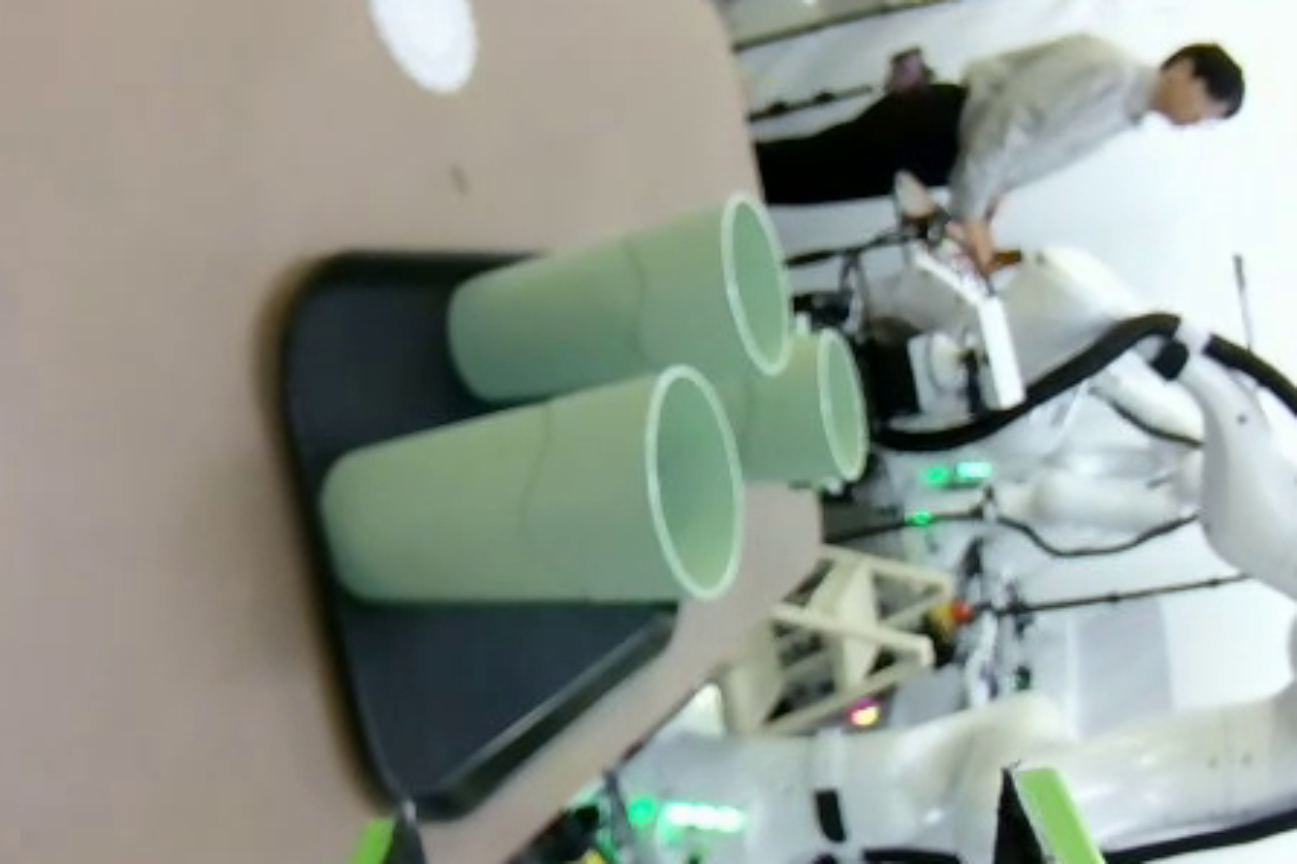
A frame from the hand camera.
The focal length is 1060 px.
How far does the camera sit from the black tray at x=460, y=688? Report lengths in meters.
Close to 0.505 m.
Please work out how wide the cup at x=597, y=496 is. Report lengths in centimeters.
Looks like 7.3 cm.
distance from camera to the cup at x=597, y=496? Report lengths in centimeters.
I'd say 36.4 cm.
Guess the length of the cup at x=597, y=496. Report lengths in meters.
Probably 0.171 m.
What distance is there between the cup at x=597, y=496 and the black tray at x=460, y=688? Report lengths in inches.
My estimate is 7.4 in.
